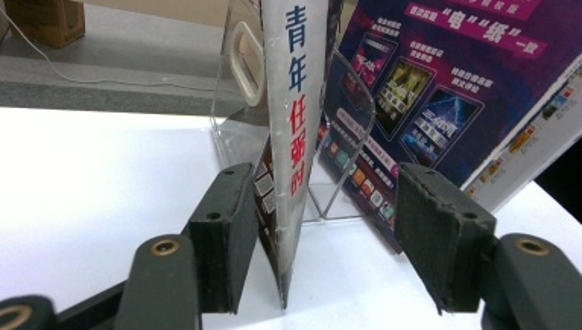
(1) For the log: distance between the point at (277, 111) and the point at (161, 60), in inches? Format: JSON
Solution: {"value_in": 71.7}
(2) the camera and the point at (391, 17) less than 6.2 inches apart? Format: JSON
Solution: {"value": false}
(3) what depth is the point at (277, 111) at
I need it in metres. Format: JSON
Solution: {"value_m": 0.143}
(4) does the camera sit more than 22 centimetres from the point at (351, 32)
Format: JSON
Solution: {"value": true}
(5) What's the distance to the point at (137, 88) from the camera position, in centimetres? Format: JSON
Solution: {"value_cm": 149.6}
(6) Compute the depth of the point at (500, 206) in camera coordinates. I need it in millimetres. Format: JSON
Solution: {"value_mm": 302}
